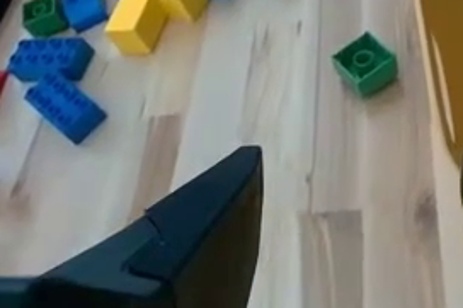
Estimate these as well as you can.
After the wrist spins the camera half a turn around its viewing axis, where would the green block at (x=365, y=62) be relative to the blue block at (x=58, y=99): right or left? -> Left
To centre the blue block at (x=58, y=99) by extending the frame, which side should I extend, right or left? -> Left
Swinging the camera right or left would put the green block at (x=365, y=62) closer to the centre of view. Which is it? -> Right
